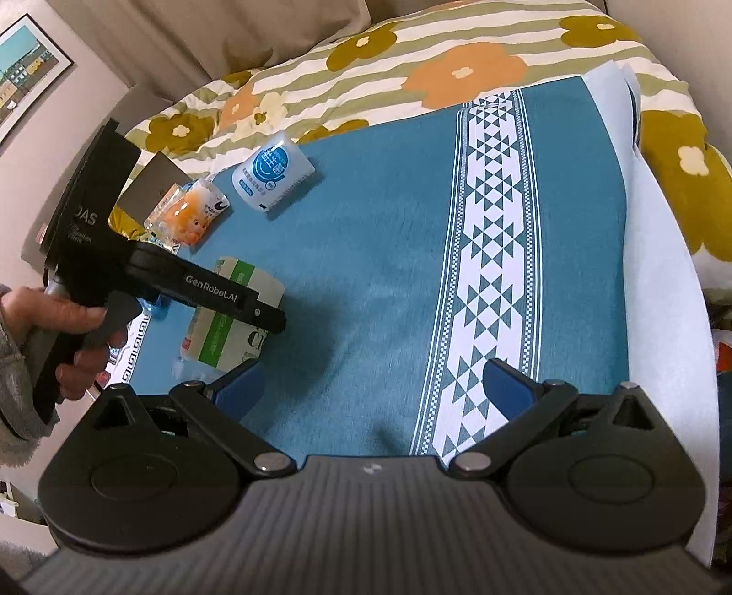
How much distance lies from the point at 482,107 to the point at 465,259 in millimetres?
183

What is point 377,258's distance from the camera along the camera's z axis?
0.886 feet

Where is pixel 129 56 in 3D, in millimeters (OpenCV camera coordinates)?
(-1268, -1196, 1138)

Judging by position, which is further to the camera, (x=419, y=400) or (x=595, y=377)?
(x=419, y=400)

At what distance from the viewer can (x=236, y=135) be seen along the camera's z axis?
1.002 m

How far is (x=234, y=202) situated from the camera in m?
0.421

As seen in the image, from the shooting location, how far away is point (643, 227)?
0.444ft

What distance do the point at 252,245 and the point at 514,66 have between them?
2.130 ft

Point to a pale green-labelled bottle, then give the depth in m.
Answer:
(229, 329), 0.215 m

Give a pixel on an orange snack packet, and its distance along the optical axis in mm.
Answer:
(191, 217), 383 mm

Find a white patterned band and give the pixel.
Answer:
[492, 241]

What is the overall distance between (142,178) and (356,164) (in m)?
0.797

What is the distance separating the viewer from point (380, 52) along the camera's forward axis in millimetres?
828

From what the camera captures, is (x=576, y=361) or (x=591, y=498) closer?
(x=591, y=498)

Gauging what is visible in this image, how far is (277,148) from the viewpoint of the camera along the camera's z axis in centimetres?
31.5

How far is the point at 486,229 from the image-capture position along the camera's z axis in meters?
0.237

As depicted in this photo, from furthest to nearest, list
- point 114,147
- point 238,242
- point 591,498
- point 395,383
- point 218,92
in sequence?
point 218,92, point 238,242, point 395,383, point 114,147, point 591,498

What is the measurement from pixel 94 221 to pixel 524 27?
3.211ft

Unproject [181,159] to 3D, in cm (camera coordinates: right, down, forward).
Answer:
(-72.7, -48.2, 110.7)

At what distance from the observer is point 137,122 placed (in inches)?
52.10

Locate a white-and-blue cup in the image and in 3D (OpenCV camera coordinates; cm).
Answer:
(270, 176), at (-10.1, -11.0, 32.3)
